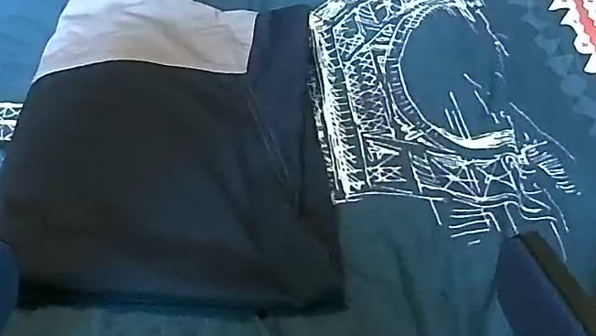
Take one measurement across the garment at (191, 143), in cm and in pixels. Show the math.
Real size ≈ 24.9 cm
Edge pixels: (13, 135), (319, 150)
Apparent size = √((319 - 13)² + (150 - 135)²) = 306 px
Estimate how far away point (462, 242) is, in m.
0.362
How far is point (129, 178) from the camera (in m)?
0.398
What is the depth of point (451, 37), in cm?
51.5
